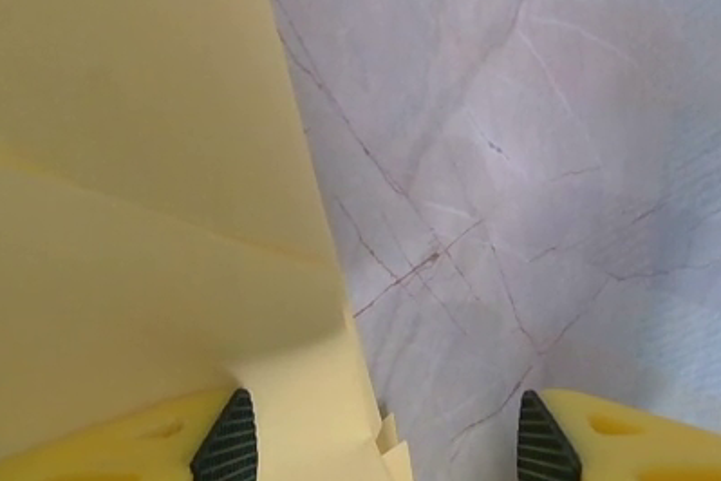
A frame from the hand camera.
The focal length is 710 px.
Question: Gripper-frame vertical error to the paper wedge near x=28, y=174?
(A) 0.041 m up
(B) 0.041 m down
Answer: (A)

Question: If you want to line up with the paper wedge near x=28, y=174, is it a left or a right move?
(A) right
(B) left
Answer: (B)

